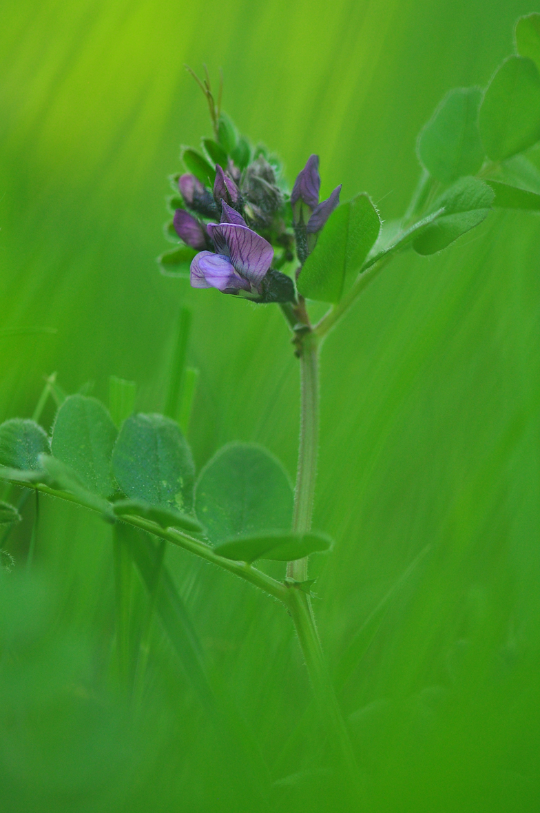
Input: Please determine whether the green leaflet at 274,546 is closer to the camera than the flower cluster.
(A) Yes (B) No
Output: A
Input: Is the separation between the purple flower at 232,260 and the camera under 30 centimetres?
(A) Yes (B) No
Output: A
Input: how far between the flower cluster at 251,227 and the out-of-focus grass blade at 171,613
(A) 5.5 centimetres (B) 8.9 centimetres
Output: A
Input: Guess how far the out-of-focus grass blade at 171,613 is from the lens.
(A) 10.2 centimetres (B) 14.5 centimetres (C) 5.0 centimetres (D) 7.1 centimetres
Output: B
